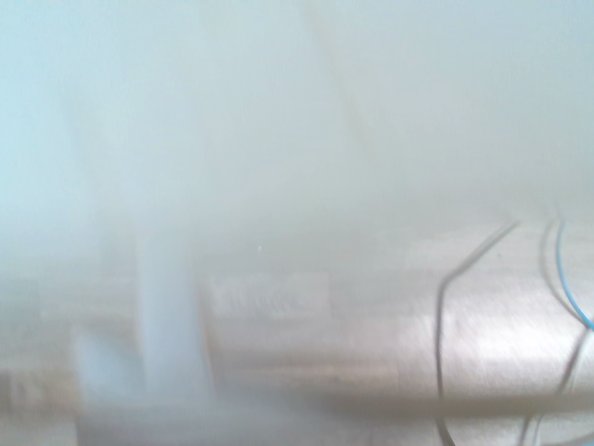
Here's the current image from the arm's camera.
Question: Depth reading at the spot at pixel x=109, y=429?
Answer: 87.5 cm

Question: Depth reading at the spot at pixel x=40, y=90?
Answer: 87.6 cm

Question: Depth reading at the spot at pixel x=18, y=72?
Answer: 86.9 cm

